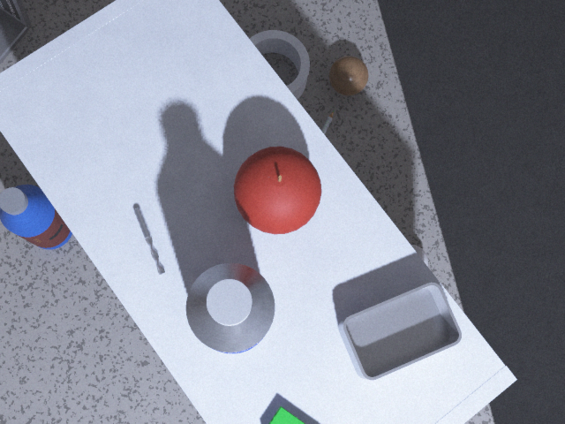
> Estimate the distance between the camera and the tray at 400,331.
roughly 61.6 cm
> Estimate the distance between the camera and the bottle at 33,216.
roughly 84.2 cm
> Estimate the distance between the camera and the spot at 372,408.
roughly 60.4 cm
> Estimate the distance between the camera and the spot at 296,58.
roughly 102.4 cm
> Estimate the distance between the camera and the spot at 425,422.
roughly 60.4 cm
> Estimate the distance between the camera and the spot at 150,92.
roughly 65.2 cm
